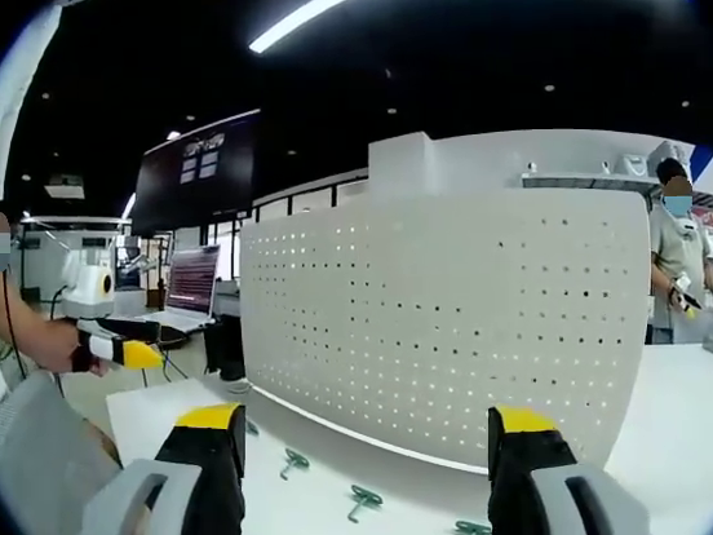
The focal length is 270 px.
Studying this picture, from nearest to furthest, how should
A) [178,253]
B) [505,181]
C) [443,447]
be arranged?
1. [443,447]
2. [178,253]
3. [505,181]

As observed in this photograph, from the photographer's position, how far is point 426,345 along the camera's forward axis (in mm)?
330

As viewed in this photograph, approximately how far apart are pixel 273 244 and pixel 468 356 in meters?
0.389

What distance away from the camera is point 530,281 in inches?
10.15

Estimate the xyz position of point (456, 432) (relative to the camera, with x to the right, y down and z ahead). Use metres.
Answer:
(0.133, 0.218, 0.299)

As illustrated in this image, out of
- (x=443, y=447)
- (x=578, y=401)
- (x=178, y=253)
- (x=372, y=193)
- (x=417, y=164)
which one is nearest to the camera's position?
(x=578, y=401)

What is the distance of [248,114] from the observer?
70.9 cm

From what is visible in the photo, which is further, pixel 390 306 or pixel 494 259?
pixel 390 306

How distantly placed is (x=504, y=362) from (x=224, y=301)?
318.9 cm

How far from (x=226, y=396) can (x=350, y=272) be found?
15.95 inches

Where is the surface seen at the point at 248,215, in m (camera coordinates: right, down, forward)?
(-0.295, -0.146, 0.702)

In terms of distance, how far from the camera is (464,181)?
8.564 feet

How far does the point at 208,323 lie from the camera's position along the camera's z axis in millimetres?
735

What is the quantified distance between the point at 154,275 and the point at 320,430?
480.4 cm

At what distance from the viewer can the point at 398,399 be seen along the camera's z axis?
0.351 meters

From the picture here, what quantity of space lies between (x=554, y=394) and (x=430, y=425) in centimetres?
17.3

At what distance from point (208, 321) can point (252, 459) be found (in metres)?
0.543

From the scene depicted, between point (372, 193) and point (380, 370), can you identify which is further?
point (372, 193)

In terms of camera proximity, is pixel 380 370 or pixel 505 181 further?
pixel 505 181

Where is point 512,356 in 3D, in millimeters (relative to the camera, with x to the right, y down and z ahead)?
(179, 100, 266)

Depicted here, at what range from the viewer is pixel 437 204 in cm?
32.2

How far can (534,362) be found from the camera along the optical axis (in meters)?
0.250

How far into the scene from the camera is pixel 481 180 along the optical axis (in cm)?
250.6
